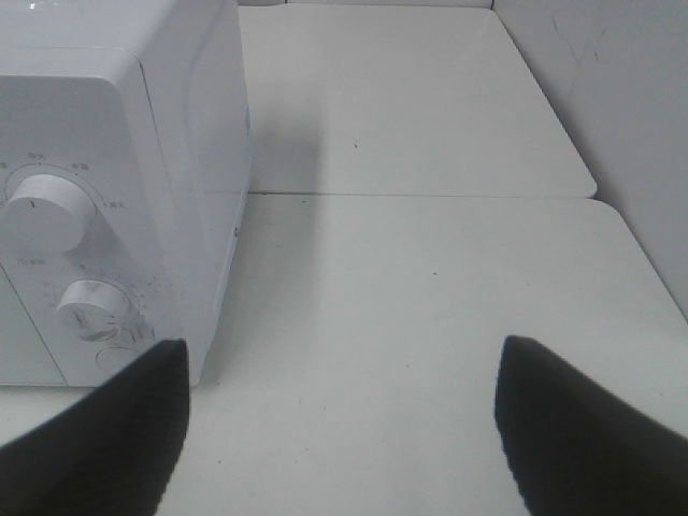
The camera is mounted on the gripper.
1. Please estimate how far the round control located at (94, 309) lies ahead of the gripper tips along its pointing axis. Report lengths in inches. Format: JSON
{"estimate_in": 7.0}
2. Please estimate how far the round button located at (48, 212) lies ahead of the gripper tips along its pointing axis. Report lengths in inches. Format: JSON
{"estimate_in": 6.0}
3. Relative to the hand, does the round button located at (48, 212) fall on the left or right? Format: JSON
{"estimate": "left"}
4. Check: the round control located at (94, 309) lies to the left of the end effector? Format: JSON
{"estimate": true}
